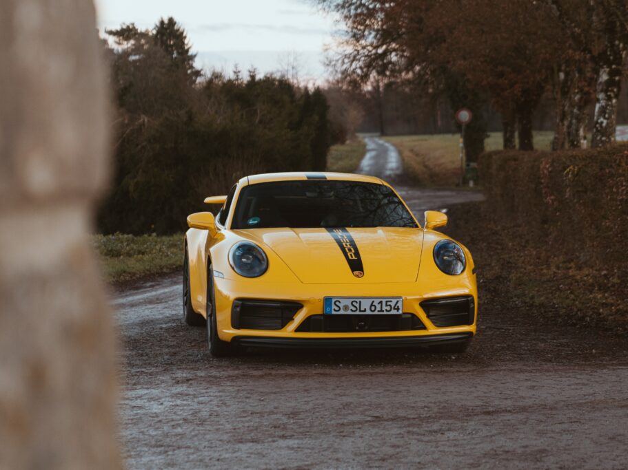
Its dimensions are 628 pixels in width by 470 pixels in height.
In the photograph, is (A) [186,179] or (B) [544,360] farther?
(A) [186,179]

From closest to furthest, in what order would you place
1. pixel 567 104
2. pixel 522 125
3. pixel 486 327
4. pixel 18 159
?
pixel 18 159 < pixel 486 327 < pixel 567 104 < pixel 522 125

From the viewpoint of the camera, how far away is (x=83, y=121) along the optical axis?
1008mm

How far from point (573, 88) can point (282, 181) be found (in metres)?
20.8

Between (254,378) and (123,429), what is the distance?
1575 mm

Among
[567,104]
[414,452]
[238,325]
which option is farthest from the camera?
[567,104]

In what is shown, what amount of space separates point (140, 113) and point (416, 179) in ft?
69.5

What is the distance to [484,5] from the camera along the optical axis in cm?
2698

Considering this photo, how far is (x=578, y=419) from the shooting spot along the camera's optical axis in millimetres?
5383

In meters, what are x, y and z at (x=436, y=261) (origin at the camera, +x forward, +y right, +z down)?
(7.54, 0.92, 0.20)

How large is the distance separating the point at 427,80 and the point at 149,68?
40.4 ft

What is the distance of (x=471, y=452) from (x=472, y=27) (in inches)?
1009

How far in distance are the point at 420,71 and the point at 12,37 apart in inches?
1747

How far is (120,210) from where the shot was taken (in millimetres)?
33057

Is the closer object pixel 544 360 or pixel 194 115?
pixel 544 360

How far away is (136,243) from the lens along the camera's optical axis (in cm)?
2099

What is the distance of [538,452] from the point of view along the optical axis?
15.3 feet

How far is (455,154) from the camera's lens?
7431cm

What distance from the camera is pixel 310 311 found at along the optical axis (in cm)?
701

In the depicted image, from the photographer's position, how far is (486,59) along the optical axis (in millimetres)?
32627

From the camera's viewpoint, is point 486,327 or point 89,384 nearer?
point 89,384

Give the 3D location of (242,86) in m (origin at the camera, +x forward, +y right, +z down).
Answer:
(37.08, -2.65, -5.51)

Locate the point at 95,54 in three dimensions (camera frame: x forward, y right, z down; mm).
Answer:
(1037, -226, -187)
